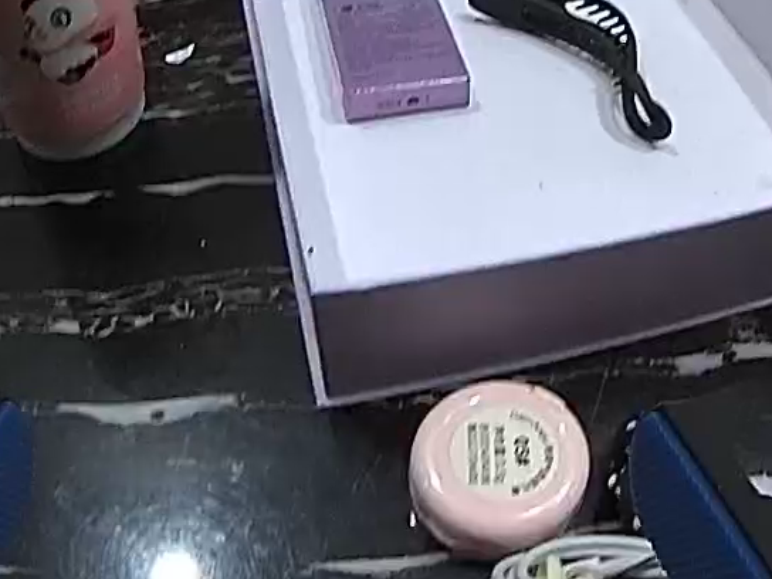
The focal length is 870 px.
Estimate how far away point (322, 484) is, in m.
0.241
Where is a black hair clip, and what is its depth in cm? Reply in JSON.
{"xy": [582, 34], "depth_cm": 34.8}
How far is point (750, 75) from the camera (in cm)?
34.4
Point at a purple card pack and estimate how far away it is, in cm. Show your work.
Pixel: (395, 40)
Endpoints: (328, 48), (450, 27)
Size in pixels = √((450 - 328)² + (48 - 27)²) = 124 px
True size ≈ 5.1 cm
Depth = focal length × true size / size in pixels = 870 × 5.1 / 124 = 35.8 cm
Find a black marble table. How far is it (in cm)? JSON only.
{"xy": [183, 285], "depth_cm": 29.6}
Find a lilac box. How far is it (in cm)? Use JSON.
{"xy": [591, 301], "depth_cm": 24.4}
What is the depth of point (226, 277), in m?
0.296
